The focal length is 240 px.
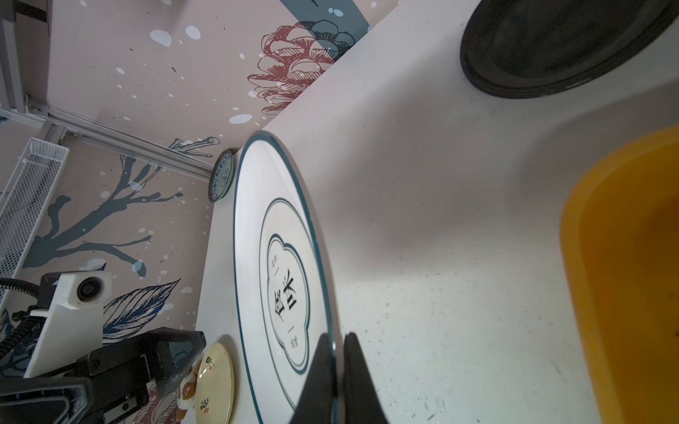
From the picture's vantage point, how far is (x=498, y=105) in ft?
0.774

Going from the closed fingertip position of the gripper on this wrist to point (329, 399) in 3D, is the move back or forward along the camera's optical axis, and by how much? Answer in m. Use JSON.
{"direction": "back", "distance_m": 0.031}

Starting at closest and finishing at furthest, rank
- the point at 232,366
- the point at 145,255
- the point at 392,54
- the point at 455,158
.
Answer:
the point at 455,158 → the point at 392,54 → the point at 232,366 → the point at 145,255

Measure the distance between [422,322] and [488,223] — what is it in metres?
0.110

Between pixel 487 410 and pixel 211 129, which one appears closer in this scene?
pixel 487 410

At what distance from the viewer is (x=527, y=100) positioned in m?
0.219

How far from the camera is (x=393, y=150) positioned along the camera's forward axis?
0.310m

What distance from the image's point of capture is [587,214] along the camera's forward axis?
0.418ft

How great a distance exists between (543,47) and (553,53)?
12 mm

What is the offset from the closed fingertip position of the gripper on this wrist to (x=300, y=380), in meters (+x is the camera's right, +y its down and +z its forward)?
(-0.020, 0.041, 0.041)

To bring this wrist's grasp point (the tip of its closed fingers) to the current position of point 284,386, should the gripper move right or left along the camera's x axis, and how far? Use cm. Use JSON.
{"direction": "left", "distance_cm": 3.3}

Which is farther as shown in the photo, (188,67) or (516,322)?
(188,67)

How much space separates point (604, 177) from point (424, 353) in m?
0.189

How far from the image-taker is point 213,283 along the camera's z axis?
59.2 centimetres

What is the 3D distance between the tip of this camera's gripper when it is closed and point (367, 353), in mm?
206

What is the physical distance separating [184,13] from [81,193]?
1.577 ft

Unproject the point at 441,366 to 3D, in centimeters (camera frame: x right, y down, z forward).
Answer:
(9.4, 13.6, 21.7)

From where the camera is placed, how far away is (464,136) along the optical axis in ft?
0.825

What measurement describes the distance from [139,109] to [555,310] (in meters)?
0.800

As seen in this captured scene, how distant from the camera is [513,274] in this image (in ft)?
0.646

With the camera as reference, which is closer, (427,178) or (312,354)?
(312,354)

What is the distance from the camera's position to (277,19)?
1.335ft

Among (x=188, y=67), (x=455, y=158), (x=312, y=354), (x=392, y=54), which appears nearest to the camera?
(x=312, y=354)

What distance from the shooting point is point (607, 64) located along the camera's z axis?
0.176 meters

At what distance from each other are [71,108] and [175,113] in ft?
0.735

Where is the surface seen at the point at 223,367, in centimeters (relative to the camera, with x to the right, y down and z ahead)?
(-22.2, 28.7, 45.8)

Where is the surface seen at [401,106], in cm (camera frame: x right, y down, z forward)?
(8.5, -12.7, 31.8)
